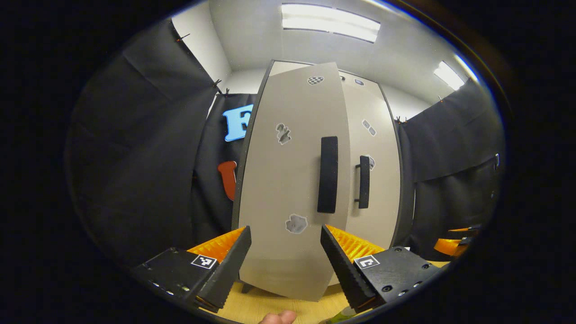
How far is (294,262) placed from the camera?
0.222 meters

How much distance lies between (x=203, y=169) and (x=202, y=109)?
0.418m

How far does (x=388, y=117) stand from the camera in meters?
0.431

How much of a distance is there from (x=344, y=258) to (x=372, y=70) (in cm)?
232.7

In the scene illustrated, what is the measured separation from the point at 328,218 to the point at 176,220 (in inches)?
27.72

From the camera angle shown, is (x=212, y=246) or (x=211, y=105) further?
(x=211, y=105)

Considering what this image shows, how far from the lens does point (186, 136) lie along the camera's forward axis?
60.7 centimetres

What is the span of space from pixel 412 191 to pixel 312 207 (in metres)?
1.170

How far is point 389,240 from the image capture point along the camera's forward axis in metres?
0.321

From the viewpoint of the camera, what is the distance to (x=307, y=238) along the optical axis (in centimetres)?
23.2

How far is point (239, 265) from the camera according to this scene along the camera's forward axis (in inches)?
3.54

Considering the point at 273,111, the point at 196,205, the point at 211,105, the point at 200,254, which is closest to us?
the point at 200,254

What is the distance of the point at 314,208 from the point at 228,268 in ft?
0.635

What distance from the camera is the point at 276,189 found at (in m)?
0.277

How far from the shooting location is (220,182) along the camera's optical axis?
733 millimetres

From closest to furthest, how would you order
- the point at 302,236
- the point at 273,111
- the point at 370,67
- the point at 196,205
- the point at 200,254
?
the point at 200,254 < the point at 302,236 < the point at 273,111 < the point at 196,205 < the point at 370,67

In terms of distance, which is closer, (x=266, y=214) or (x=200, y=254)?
(x=200, y=254)

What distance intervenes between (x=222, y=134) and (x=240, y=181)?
626mm

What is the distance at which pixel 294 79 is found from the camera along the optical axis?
0.349 m

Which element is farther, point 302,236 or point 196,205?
point 196,205

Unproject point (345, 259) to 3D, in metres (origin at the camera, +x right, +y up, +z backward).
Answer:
(0.039, -0.076, -0.077)

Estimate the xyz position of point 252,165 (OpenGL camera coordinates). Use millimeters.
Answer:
(-83, -3, -309)

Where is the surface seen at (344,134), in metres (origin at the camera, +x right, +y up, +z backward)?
(0.098, 0.063, -0.254)
